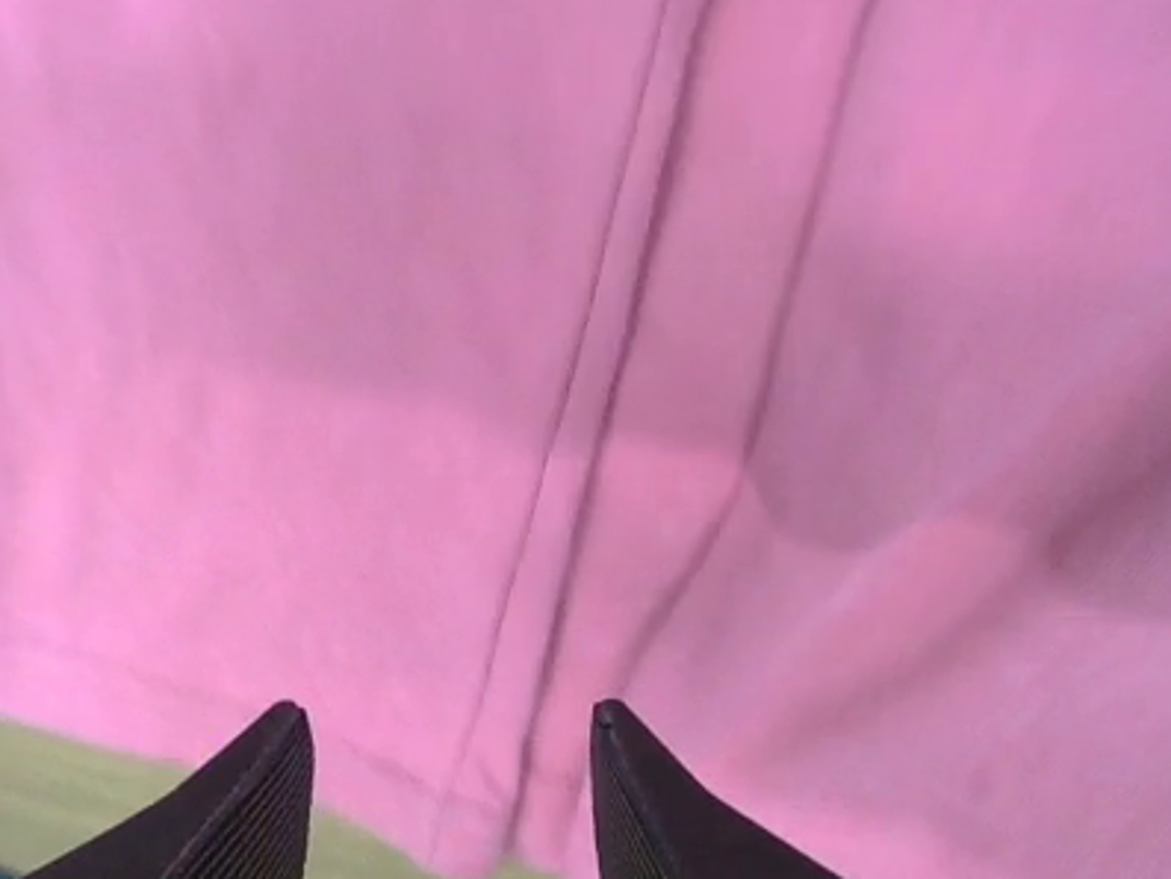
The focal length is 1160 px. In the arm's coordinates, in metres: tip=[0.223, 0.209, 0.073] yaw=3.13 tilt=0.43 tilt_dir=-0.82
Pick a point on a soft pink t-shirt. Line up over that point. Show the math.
Soft pink t-shirt: pixel (821, 311)
Where the gripper would land: (563, 505)
Error right in the image ≈ 0.039 m
Error up in the image ≈ 0.038 m
Image right, in the arm's axes = (cos(yaw), sin(yaw)) = (cos(3.13), sin(3.13)) = (-1.000, 0.012)
Image up, in the arm's axes = (-sin(yaw), cos(yaw)) = (-0.012, -1.000)
Move = error right × image right + error up × image up = 0.039 × (-1.000, 0.012) + 0.038 × (-0.012, -1.000) = (-0.039, -0.038) m
Target = tip + move = (0.223, 0.209) + (-0.039, -0.038) = (0.184, 0.171) m
Distance to move = √((-0.039)² + (-0.038)²) = 0.054 m
Lined up to begin with (within 0.02 m)? 0.054 ≥ 0.02, so no
